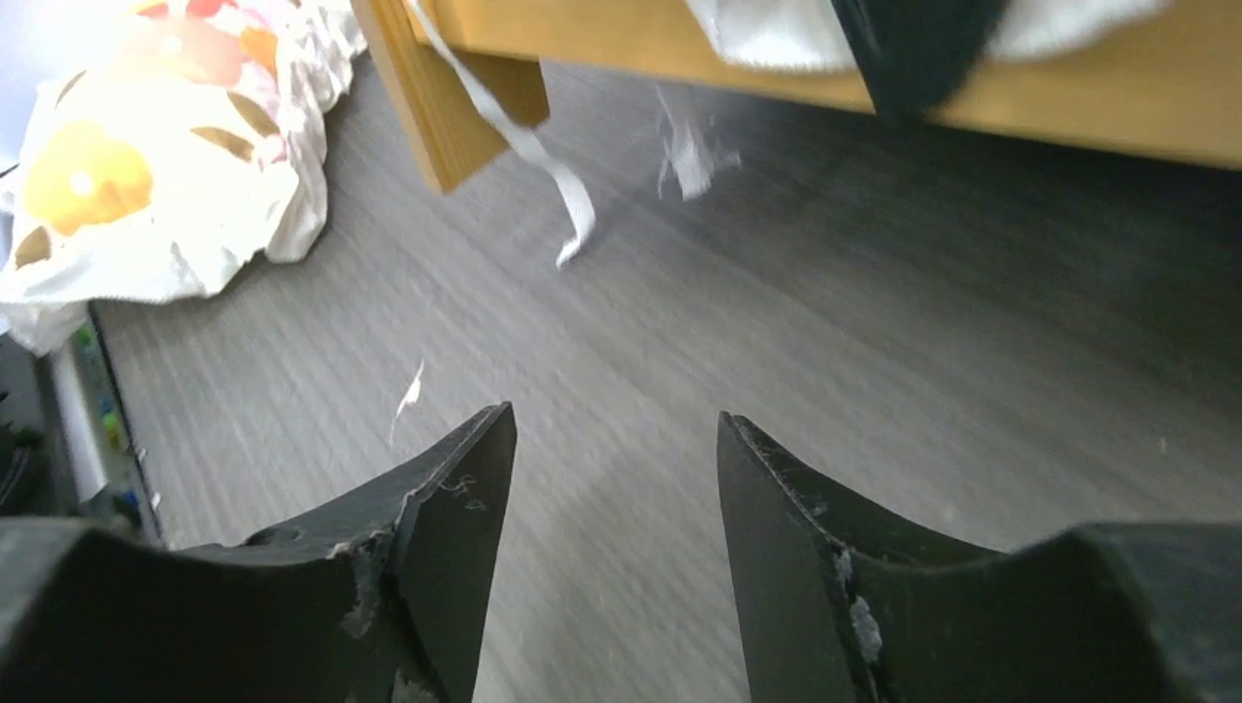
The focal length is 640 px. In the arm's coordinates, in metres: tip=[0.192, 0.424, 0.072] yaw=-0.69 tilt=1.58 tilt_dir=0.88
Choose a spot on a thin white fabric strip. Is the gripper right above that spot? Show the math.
Thin white fabric strip: pixel (519, 138)
Where the gripper would land: (653, 527)
Offset right in the image ≈ -0.035 m
Offset up in the image ≈ 0.122 m
Image right, in the arm's axes = (cos(yaw), sin(yaw)) = (cos(-0.69), sin(-0.69)) = (0.771, -0.637)
Image up, in the arm's axes = (-sin(yaw), cos(yaw)) = (0.637, 0.771)
Move = offset right × image right + offset up × image up = -0.035 × (0.771, -0.637) + 0.122 × (0.637, 0.771) = (0.051, 0.116) m
New position = tip + move = (0.192, 0.424) + (0.051, 0.116) = (0.243, 0.540) m
Distance to move = √(0.051² + 0.116²) = 0.127 m
Lined up (within 0.02 m)? 0.127 ≥ 0.02, so no
